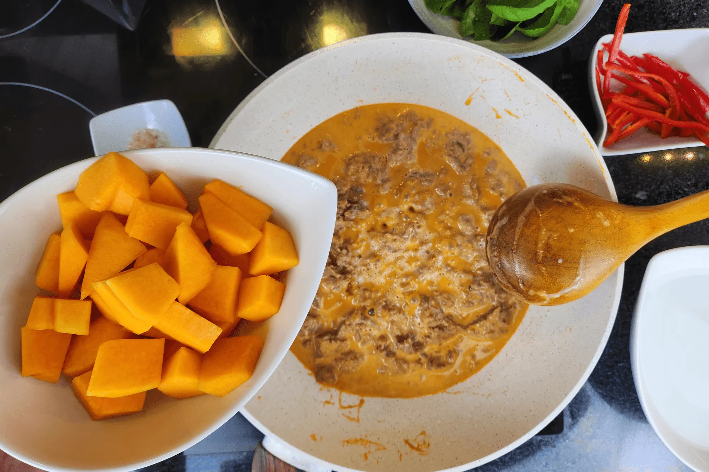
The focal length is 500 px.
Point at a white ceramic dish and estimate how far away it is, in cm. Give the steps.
Position in the image: (137, 120)
Edge pixels: (89, 132), (183, 120)
Size in pixels = √((183 - 89)² + (132 - 120)²) = 95 px
True size ≈ 6.7 cm
Depth = focal length × true size / size in pixels = 500 × 6.7 / 95 = 35.3 cm
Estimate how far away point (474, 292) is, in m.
0.366
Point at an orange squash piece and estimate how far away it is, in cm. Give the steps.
Position in the image: (109, 252)
Edge pixels: (82, 299), (122, 225)
Size in pixels = √((122 - 82)² + (299 - 225)²) = 84 px
True size ≈ 4.1 cm
Depth = focal length × true size / size in pixels = 500 × 4.1 / 84 = 24.4 cm
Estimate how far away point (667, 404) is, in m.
0.381
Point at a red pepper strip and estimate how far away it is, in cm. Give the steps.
Position in the image: (635, 102)
Edge pixels: (606, 94), (685, 120)
Size in pixels = √((685 - 606)² + (120 - 94)²) = 83 px
True size ≈ 6.0 cm
Depth = focal length × true size / size in pixels = 500 × 6.0 / 83 = 36.1 cm
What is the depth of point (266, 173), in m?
0.263
